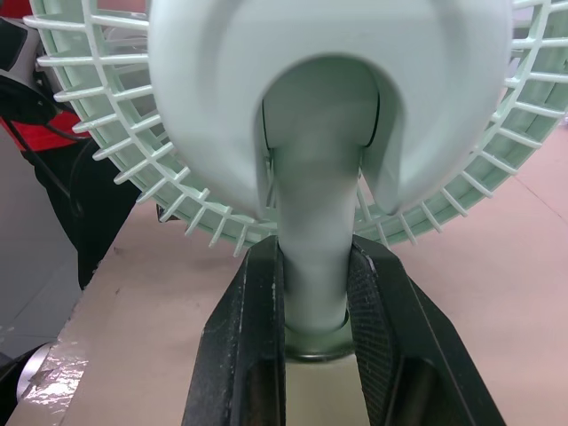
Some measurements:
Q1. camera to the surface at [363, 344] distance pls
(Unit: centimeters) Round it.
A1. 7

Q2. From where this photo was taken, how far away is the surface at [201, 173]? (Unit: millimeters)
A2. 60

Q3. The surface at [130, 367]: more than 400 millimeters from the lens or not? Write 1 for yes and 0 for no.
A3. 0

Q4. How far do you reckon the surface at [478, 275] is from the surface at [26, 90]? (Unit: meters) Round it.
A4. 0.34

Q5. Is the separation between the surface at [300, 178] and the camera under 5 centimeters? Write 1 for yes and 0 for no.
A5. 0

